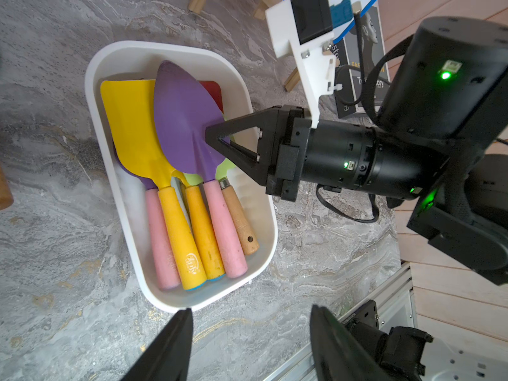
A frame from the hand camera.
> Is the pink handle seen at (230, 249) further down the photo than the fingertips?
No.
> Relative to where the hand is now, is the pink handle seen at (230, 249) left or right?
Left.
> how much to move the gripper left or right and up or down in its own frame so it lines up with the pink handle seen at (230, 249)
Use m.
Left 0.023 m, down 0.067 m.
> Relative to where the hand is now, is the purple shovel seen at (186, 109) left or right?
Left.
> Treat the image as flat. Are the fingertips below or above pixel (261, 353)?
Above.
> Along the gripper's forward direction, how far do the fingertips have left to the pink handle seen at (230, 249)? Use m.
0.121 m.
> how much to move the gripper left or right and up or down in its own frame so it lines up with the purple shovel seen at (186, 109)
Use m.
Left 0.060 m, up 0.065 m.
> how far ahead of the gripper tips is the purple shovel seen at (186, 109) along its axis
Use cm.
14.7 cm.
